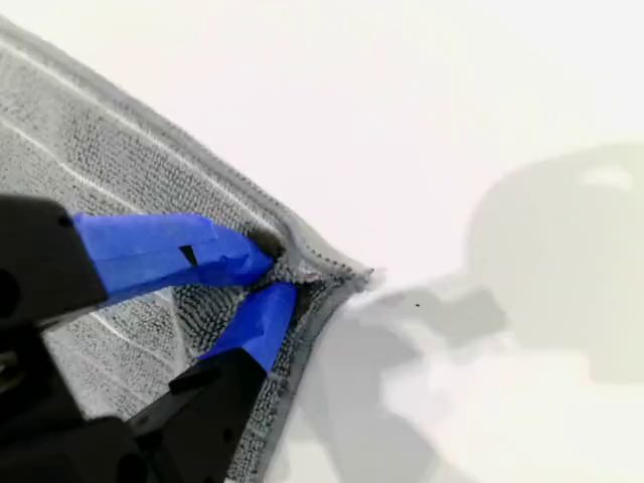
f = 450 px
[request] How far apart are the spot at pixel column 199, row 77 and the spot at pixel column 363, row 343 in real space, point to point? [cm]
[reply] 9.5 cm
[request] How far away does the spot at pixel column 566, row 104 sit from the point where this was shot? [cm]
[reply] 10.4 cm
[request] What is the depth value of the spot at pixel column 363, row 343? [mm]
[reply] 145 mm
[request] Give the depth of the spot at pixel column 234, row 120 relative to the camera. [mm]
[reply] 133 mm
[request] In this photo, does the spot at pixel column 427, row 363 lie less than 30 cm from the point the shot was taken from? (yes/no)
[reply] yes
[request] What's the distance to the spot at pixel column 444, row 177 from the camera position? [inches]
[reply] 4.7 in
